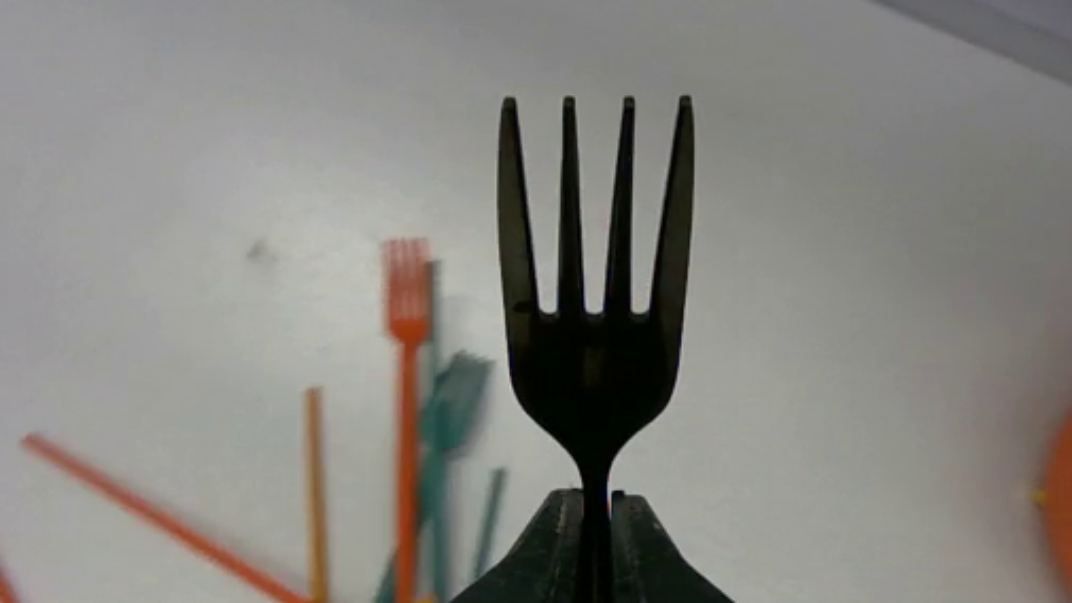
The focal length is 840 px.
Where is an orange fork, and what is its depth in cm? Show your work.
Pixel: (406, 253)
Edges: (405, 240), (416, 537)
Size in pixels = √((416 − 405)² + (537 − 240)²) = 297 px
Real size ≈ 14.1 cm
Depth = focal length × real size / size in pixels = 840 × 14.1 / 297 = 39.9 cm
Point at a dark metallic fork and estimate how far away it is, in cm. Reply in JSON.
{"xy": [595, 374], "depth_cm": 13.4}
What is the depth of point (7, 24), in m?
0.42
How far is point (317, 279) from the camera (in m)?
0.40
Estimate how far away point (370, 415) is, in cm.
38.6
